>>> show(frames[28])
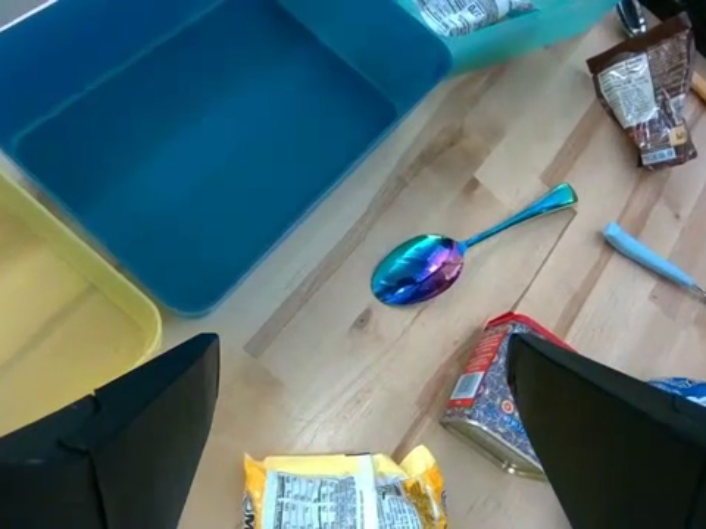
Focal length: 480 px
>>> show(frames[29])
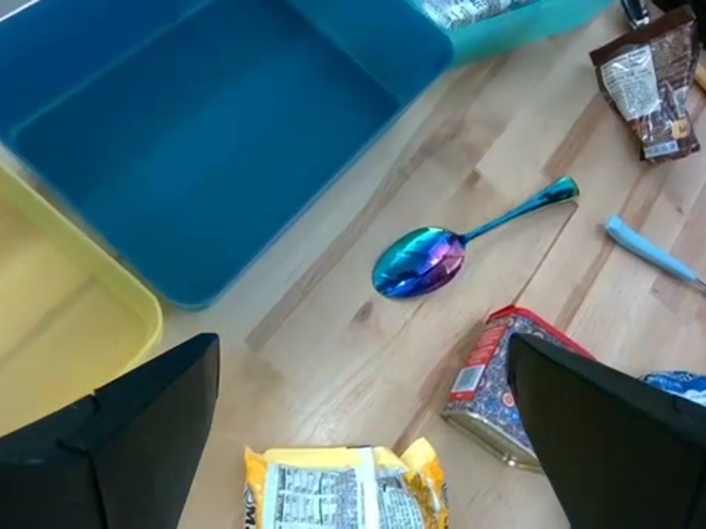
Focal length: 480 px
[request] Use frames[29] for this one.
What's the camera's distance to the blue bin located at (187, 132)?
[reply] The image puts the blue bin located at (187, 132) at a depth of 322 millimeters.
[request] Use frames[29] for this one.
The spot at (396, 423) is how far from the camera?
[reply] The image puts the spot at (396, 423) at a depth of 305 millimeters.
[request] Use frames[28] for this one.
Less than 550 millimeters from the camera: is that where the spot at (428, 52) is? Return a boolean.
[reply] True
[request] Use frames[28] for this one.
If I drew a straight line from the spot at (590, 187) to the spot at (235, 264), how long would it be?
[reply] The spot at (590, 187) and the spot at (235, 264) sit about 308 millimeters from each other.
